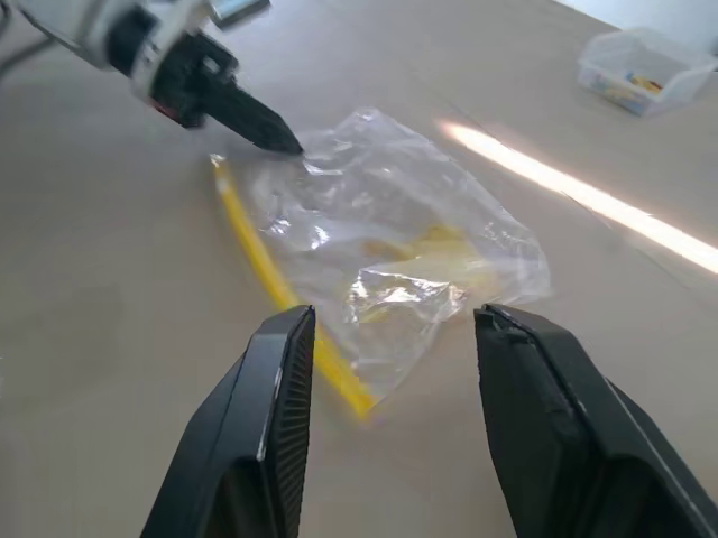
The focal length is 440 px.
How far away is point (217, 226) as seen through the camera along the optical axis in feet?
0.916

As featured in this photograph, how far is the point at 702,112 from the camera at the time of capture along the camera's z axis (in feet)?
1.472

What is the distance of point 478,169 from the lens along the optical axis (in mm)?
342

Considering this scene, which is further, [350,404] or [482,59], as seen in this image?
[482,59]

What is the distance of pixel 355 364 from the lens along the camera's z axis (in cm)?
22.0

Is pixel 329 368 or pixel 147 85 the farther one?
pixel 147 85

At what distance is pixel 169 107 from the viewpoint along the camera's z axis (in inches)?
12.11

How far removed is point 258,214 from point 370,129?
0.136 m

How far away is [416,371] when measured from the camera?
21.9 centimetres

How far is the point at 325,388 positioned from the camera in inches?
8.30

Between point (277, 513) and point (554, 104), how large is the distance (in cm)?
47.0

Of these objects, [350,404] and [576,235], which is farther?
[576,235]

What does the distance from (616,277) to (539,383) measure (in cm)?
25.5

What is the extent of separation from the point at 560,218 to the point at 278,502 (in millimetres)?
305

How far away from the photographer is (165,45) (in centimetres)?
28.8

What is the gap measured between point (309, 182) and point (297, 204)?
0.026m

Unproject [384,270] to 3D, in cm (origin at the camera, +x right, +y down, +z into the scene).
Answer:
(1.9, 0.2, 26.4)

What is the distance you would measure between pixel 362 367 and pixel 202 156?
8.09 inches

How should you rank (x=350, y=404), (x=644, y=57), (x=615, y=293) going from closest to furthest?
(x=350, y=404) → (x=615, y=293) → (x=644, y=57)

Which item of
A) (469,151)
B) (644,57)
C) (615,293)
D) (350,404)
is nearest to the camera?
(350,404)

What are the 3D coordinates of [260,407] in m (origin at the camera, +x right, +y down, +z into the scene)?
(-0.013, 0.021, 0.065)

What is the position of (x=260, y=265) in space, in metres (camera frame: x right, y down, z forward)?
(-0.053, -0.002, 0.259)

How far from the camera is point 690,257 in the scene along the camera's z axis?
0.987 feet
